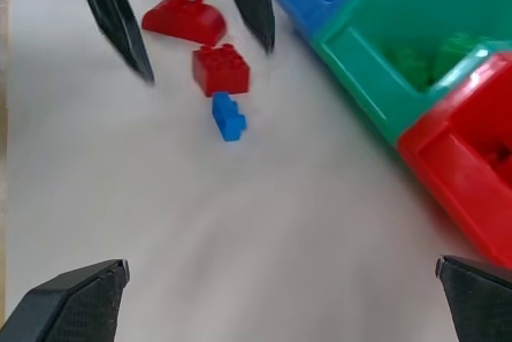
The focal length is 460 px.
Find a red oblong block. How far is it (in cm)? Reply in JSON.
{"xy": [184, 15], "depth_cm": 34.5}
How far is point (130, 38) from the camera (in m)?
0.25
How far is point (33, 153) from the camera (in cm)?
24.6
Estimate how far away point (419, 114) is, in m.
0.25
